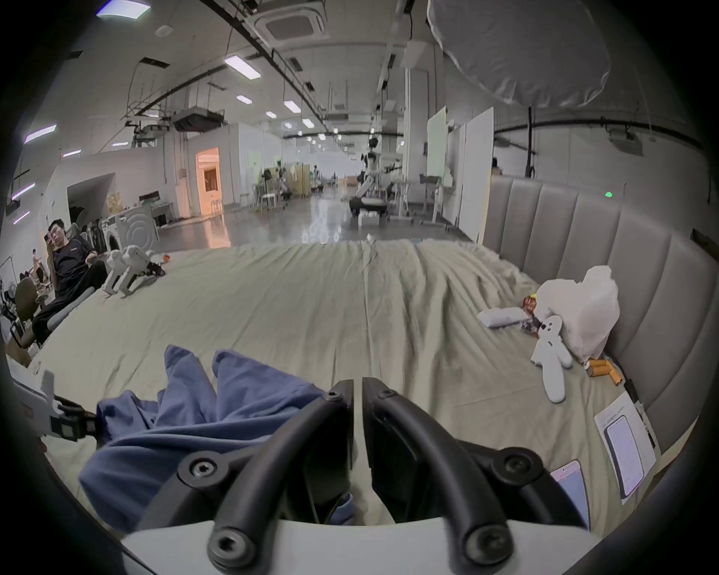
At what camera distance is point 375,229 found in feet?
10.158

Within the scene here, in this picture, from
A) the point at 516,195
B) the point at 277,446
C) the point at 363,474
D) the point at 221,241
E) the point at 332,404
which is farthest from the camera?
the point at 221,241

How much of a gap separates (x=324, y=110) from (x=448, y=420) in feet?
27.308

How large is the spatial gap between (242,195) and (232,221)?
1.882m

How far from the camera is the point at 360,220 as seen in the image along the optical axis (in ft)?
10.514

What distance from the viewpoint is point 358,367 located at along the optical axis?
32.9 cm

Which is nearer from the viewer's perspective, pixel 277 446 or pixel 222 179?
pixel 277 446

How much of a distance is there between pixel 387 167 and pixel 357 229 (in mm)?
1420

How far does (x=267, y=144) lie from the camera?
571.2 cm

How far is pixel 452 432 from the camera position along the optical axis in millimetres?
223

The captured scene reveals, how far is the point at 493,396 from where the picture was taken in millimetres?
261

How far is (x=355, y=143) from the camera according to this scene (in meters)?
5.852

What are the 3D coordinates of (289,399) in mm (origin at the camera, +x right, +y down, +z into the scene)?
(-92, 148, 247)

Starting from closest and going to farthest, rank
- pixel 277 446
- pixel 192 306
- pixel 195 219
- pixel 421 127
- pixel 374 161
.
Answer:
pixel 277 446 < pixel 192 306 < pixel 374 161 < pixel 421 127 < pixel 195 219

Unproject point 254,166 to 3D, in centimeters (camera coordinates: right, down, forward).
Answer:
(-346.8, -398.7, 575.3)

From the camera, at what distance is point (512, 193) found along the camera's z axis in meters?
0.634

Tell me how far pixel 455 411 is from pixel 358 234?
285.2 cm

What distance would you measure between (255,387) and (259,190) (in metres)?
6.693

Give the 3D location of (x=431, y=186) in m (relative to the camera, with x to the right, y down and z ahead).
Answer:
(1.291, -1.829, 3.446)

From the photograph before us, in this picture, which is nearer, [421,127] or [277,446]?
[277,446]

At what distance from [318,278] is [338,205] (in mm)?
4952

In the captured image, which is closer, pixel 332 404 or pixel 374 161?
pixel 332 404

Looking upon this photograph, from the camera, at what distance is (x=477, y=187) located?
90.02 inches
